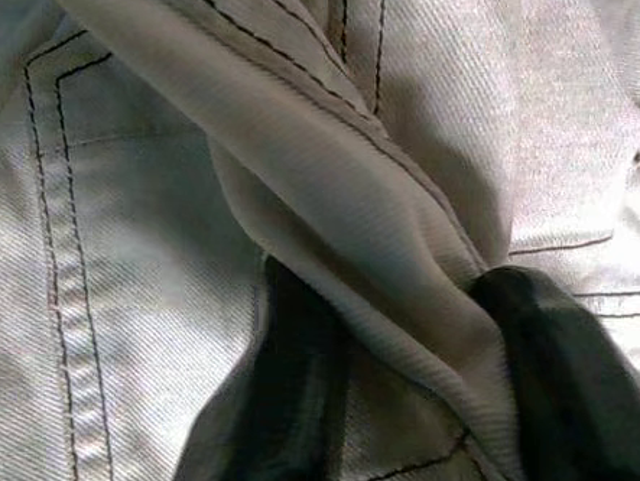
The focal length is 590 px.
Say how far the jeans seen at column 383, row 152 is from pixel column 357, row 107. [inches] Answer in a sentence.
I'd say 0.3in.
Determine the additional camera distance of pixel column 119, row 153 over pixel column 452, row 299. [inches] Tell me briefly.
1.0in farther.
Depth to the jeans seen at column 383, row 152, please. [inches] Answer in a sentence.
It's roughly 3.0in from the lens.
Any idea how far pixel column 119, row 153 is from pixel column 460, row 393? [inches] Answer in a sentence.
That's roughly 2.6in.
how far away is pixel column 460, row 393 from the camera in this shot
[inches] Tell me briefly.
About 2.7in.
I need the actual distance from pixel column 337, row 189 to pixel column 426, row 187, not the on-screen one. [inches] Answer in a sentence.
It comes to 0.6in.
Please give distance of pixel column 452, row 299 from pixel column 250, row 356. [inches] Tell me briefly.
Around 1.1in, point to point.
